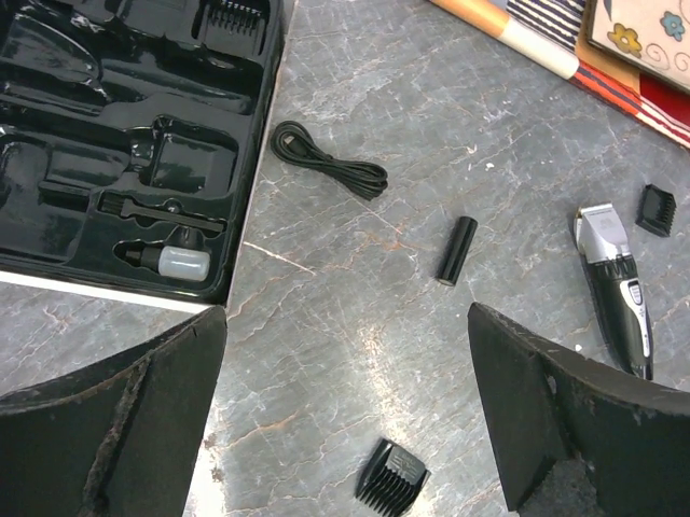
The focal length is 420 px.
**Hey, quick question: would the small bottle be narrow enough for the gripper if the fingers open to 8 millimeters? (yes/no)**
no

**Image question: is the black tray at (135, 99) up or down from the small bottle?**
up

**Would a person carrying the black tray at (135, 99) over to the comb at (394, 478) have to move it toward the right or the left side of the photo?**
right

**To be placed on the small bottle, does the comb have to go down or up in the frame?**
up

